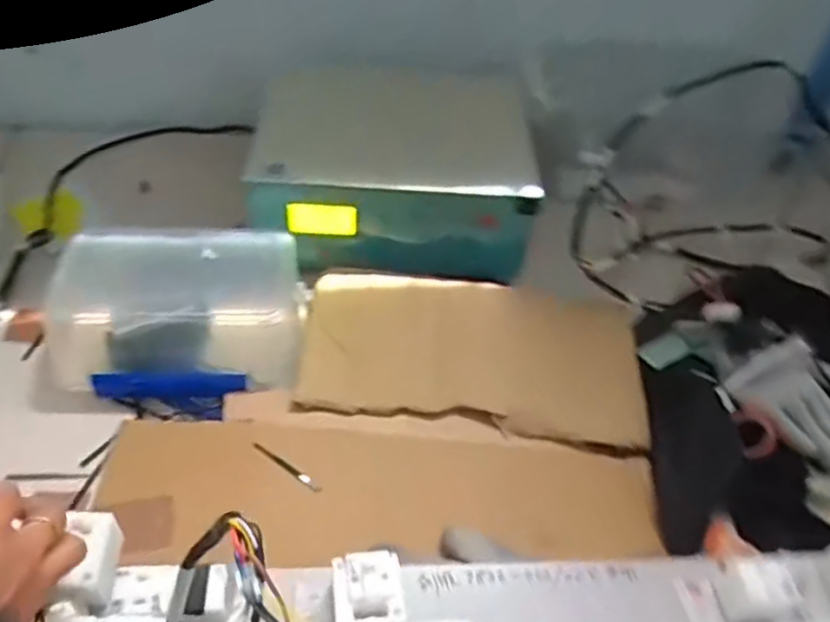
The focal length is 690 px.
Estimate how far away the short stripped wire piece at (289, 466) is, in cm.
61.9
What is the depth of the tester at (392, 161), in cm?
82.3
